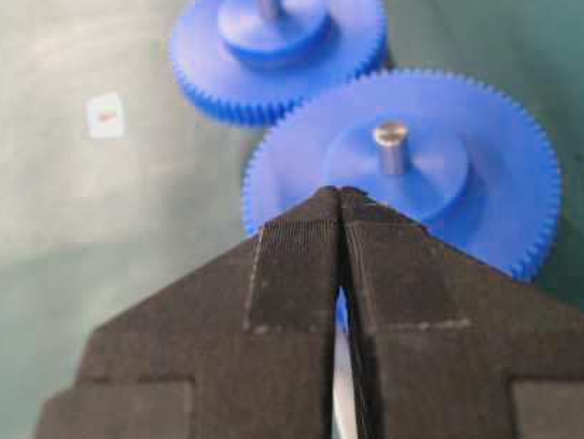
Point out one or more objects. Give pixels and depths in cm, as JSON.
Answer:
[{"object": "larger gear", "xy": [423, 167], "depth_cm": 34.6}]

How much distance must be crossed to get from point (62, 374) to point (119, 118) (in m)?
0.148

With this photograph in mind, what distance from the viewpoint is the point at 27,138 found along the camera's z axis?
48.7 centimetres

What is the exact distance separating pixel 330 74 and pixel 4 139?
192 mm

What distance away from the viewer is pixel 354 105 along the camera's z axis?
38.5cm

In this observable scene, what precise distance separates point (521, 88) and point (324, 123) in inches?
4.56

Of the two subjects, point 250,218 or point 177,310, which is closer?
point 177,310

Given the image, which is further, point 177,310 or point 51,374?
point 51,374

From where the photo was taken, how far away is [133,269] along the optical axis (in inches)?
16.48

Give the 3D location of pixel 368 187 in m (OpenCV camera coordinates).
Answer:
(0.029, -0.012, 0.344)

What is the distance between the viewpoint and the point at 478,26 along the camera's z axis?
1.544 feet

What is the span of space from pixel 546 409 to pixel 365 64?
32.8cm

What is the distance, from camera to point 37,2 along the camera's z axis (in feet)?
1.836

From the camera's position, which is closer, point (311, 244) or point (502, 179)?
point (311, 244)

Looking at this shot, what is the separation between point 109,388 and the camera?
90mm

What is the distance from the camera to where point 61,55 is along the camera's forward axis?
523 mm

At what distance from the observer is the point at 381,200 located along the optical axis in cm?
34.0

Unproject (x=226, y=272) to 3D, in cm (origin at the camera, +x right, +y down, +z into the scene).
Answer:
(-0.8, 0.7, 11.5)
